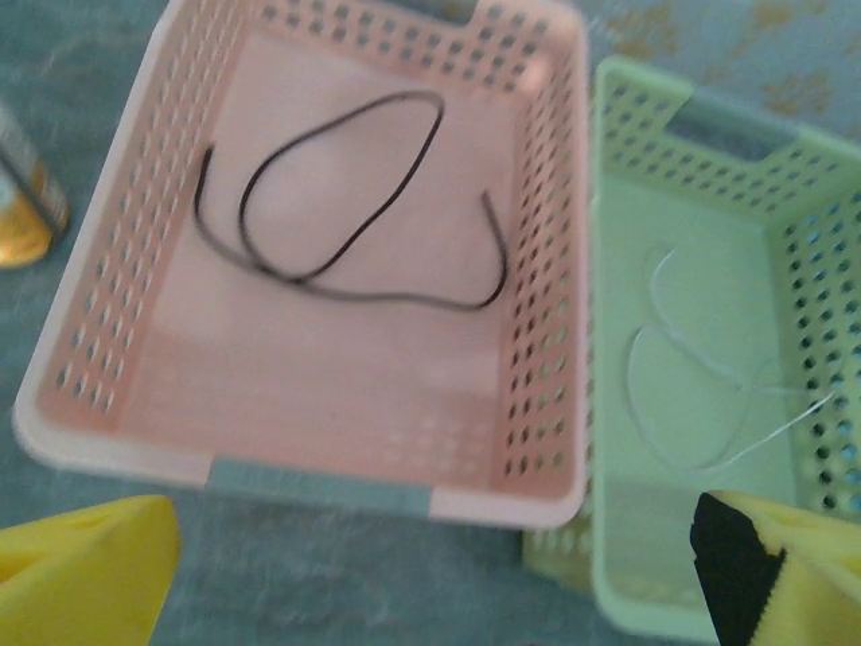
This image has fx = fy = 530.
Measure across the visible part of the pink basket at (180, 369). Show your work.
Physical size ≈ 21.4 cm
Edges: (72, 258), (587, 263)
Size in pixels = √((587 − 72)² + (263 − 258)²) = 515 px
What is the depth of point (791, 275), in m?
0.379
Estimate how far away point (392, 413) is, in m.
0.285
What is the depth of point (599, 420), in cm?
22.4
